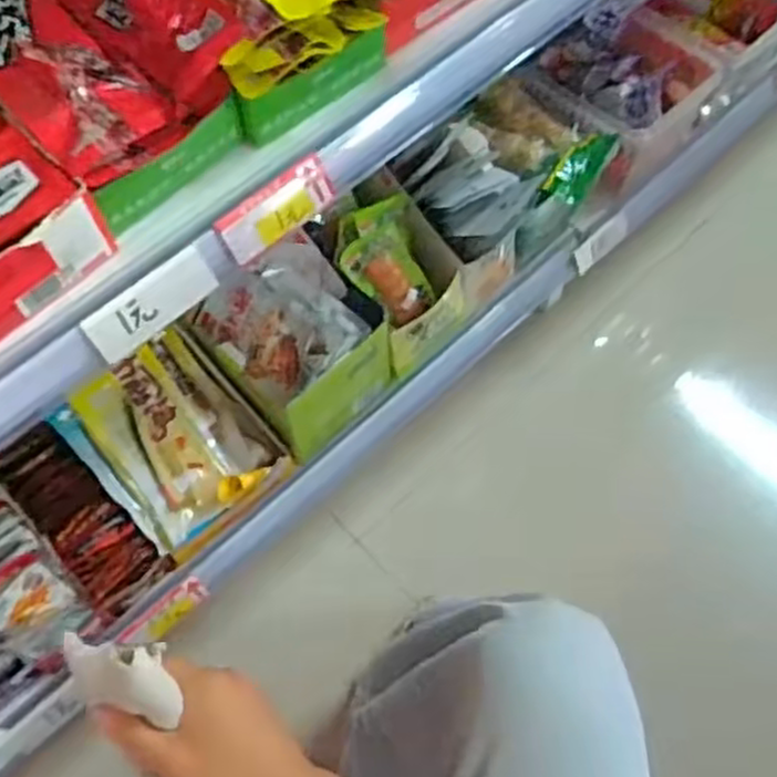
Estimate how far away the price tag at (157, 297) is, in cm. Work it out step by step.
Endpoints: (93, 346), (208, 264)
True span ≈ 9.2 cm
Span in pixels = √((208 - 93)² + (346 - 264)²) = 141 px
Focal length ≈ 820 px
Depth = focal length × true span / span in pixels = 820 × 9.2 / 141 = 53.5 cm
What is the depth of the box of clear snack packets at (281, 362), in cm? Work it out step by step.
Endpoints: (239, 270), (359, 416)
True span ≈ 18.3 cm
Span in pixels = √((359 - 239)² + (416 - 270)²) = 189 px
Depth = focal length × true span / span in pixels = 820 × 18.3 / 189 = 79.4 cm
